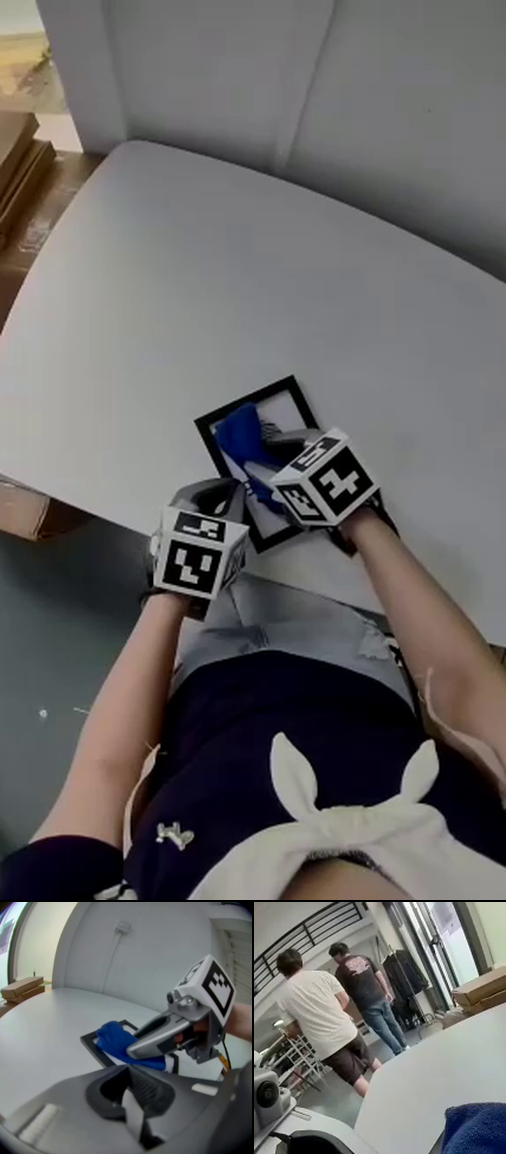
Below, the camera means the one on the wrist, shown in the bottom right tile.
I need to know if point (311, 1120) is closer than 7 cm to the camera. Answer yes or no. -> no
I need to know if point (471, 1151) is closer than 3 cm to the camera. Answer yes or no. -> no
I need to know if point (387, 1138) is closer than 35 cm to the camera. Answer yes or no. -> yes
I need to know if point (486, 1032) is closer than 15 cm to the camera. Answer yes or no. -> no
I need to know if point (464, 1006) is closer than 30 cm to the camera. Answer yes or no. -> no
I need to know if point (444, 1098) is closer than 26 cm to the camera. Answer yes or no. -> yes
